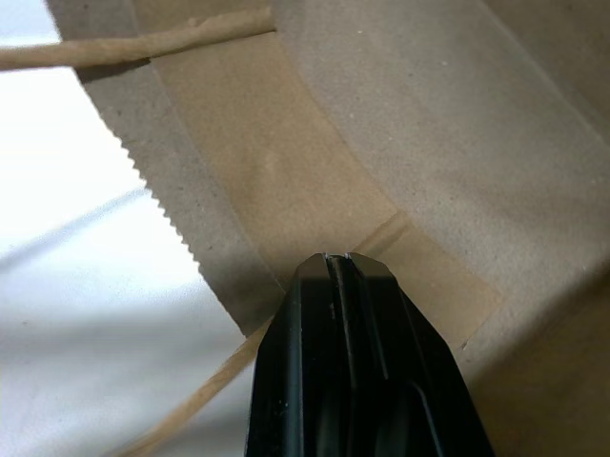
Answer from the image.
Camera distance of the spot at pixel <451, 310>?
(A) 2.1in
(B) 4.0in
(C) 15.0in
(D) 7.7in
B
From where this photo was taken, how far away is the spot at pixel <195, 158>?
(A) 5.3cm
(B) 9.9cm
B
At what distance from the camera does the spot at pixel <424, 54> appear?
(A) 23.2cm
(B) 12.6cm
B
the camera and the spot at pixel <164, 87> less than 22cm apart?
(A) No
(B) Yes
B
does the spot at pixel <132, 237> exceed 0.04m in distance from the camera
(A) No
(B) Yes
B
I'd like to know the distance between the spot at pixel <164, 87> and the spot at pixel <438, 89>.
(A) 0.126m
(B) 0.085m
B
